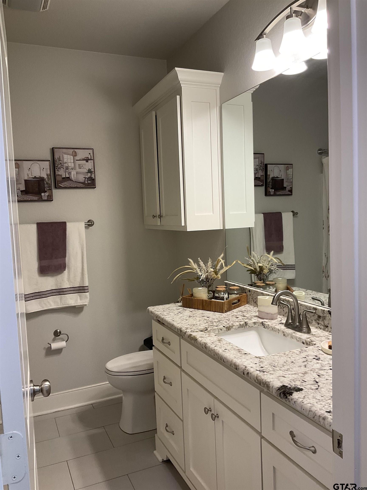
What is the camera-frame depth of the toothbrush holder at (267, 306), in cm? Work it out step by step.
Edge pixels: (267, 296), (267, 319)
True span parallel to the image plane: about 12.1 cm
Span in pixels = 319 - 296 = 23 px
Focal length: about 410 px
Depth = focal length * true span / span in pixels = 410 * 12.1 / 23 = 215.7 cm
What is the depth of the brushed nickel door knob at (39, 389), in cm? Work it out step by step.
Edge pixels: (32, 380), (32, 401)
True span parallel to the image plane: about 6.9 cm
Span in pixels = 401 - 380 = 21 px
Depth = focal length * true span / span in pixels = 410 * 6.9 / 21 = 134.7 cm
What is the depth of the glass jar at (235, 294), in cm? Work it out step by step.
Edge pixels: (234, 285), (234, 304)
True span parallel to the image plane: about 11.2 cm
Span in pixels = 304 - 285 = 19 px
Depth = focal length * true span / span in pixels = 410 * 11.2 / 19 = 241.7 cm
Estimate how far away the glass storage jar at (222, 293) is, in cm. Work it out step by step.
Edge pixels: (221, 285), (221, 300)
True span parallel to the image plane: about 8.8 cm
Span in pixels = 300 - 285 = 15 px
Depth = focal length * true span / span in pixels = 410 * 8.8 / 15 = 240.5 cm
